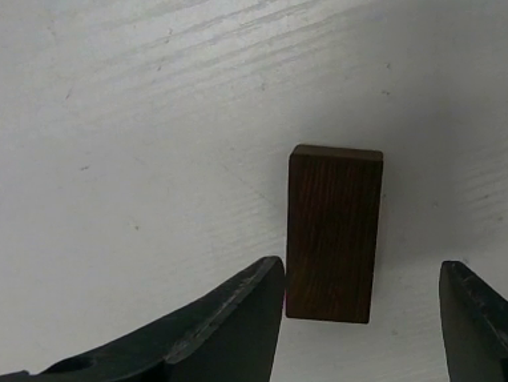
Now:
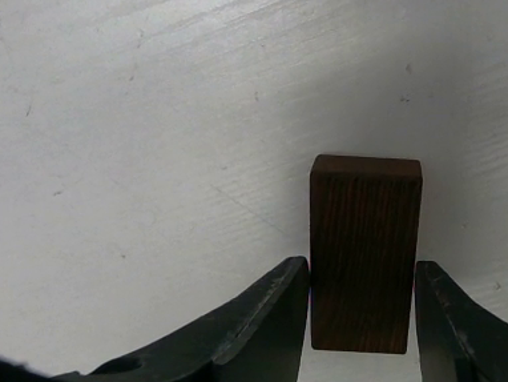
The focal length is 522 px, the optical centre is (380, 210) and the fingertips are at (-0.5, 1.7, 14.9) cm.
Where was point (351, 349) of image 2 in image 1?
[321, 318]
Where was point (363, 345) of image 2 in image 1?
[331, 314]
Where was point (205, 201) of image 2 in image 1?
[213, 177]
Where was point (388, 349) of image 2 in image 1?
[353, 319]
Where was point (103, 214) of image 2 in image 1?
[122, 188]
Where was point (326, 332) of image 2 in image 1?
[299, 302]
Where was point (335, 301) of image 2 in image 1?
[307, 272]
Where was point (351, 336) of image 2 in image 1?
[321, 305]
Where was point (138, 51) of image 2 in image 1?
[167, 46]
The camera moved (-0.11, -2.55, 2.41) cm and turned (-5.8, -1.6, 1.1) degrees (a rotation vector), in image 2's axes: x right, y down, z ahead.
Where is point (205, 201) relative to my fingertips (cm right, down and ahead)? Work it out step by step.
Same point in image 1: (213, 177)
Lens distortion: small
With the camera's turn undone = (213, 177) rotated by (5.8, 1.6, -1.1) degrees = (226, 127)
Shift in y = 127 - 201 = -74 px
Pixels from centre = 127 - 210 = -83 px
Depth = (focal length * move down - pixels from centre * move ahead) / shift = (522 * (-2.55) - (-83) * 2.41) / (-74) = (-1331.1 - (-200.03)) / (-74) = -1131.07 / (-74) = 15.3 cm
Right of the camera = (x - centre x) * depth / focal length = (205 - 380) * 15.3 / 522 = -5.1 cm
Down from the camera = (y - centre y) * depth / focal length = (201 - 210) * 15.3 / 522 = -0.3 cm
Offset = (right, down, depth) - fingertips = (-5.1, -0.3, 15.3) - (-0.5, 1.7, 14.9) = (-4.6, -2.0, 0.4) cm
If I closed now, would that point be between the fingertips? no
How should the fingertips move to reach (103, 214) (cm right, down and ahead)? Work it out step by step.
Same point in image 1: (122, 188)
Lens distortion: small
With the camera's turn undone = (122, 188) rotated by (5.8, 1.6, -1.1) degrees = (137, 140)
Shift in y = 140 - 214 = -74 px
Pixels from centre = 140 - 210 = -70 px
Depth = (focal length * move down - pixels from centre * move ahead) / shift = (522 * (-2.55) - (-70) * 2.41) / (-74) = (-1331.1 - (-168.7)) / (-74) = -1162.4 / (-74) = 15.7 cm
Right of the camera = (x - centre x) * depth / focal length = (103 - 380) * 15.7 / 522 = -8.3 cm
Down from the camera = (y - centre y) * depth / focal length = (214 - 210) * 15.7 / 522 = 0.1 cm
Offset = (right, down, depth) - fingertips = (-8.3, 0.1, 15.7) - (-0.5, 1.7, 14.9) = (-7.8, -1.6, 0.8) cm
If I closed now, would that point be between the fingertips? no
